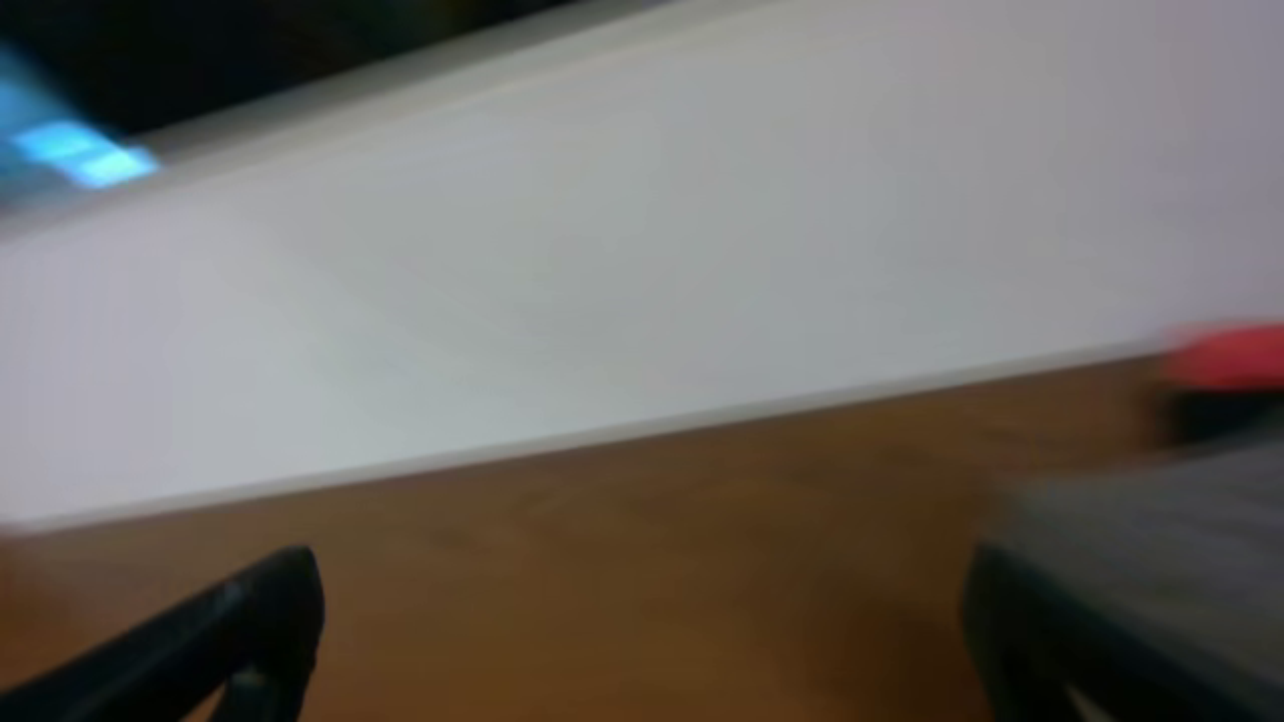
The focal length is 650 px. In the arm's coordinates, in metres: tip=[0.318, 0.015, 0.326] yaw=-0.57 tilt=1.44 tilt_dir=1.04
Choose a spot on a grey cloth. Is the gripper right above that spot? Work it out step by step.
Grey cloth: at (1184, 524)
Going straight down, the gripper lands: below the picture
Offset right in the picture ≈ 0.252 m
Offset up in the picture ≈ 0.210 m
Picture right, in the arm's axes = (cos(yaw), sin(yaw)) = (cos(-0.57), sin(-0.57)) = (0.842, -0.540)
Picture up, in the arm's axes = (-sin(yaw), cos(yaw)) = (0.540, 0.842)
Move = offset right × picture right + offset up × picture up = 0.252 × (0.842, -0.540) + 0.210 × (0.540, 0.842) = (0.326, 0.041) m
New position = tip + move = (0.318, 0.015) + (0.326, 0.041) = (0.644, 0.056) m
Length of the move = √(0.326² + 0.041²) = 0.329 m
Lined up (within 0.02 m)? 0.329 ≥ 0.02, so no
